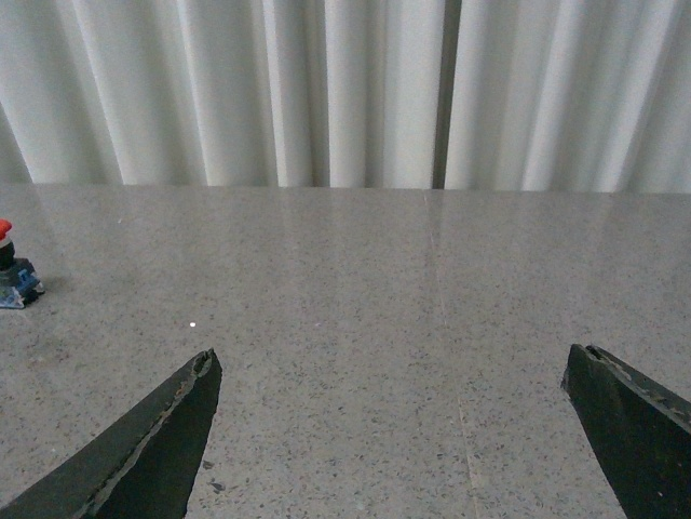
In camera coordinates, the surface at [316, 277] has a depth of 43.9 cm.
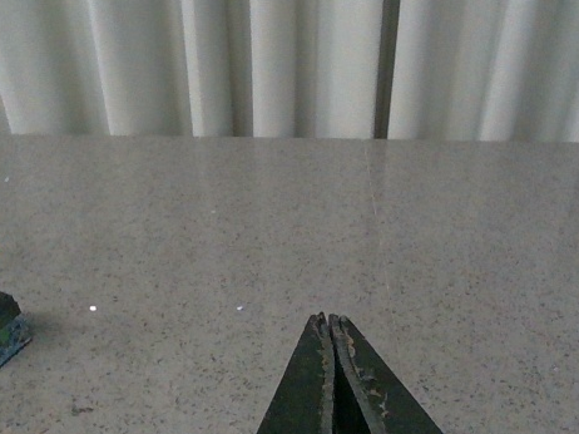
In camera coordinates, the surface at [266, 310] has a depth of 36.4 cm.
